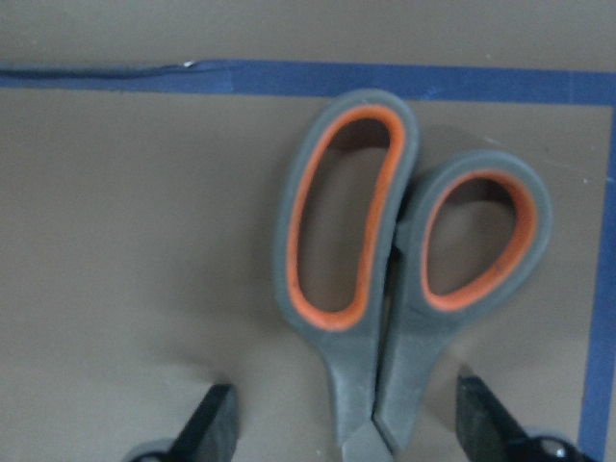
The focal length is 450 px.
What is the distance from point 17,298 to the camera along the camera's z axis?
13.5 cm

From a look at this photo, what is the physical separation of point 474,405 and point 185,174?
0.110 m

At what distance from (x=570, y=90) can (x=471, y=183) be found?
0.040 m

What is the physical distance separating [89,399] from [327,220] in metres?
0.093

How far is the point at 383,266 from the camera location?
12.8 centimetres

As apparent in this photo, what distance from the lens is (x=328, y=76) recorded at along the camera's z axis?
0.130m

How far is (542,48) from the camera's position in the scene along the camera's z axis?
0.431 feet

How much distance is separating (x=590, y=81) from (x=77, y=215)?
0.519 ft

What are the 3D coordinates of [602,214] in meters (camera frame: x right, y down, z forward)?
(0.091, -0.006, 0.138)

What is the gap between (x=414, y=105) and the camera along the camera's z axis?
0.132 metres

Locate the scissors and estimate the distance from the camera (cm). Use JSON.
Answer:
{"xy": [385, 261], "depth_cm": 12.8}

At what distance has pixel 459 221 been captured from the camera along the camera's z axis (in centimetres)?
13.7

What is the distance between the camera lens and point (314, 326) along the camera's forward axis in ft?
0.419

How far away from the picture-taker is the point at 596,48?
13.2cm

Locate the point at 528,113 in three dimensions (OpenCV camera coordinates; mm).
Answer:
(66, -36, 134)
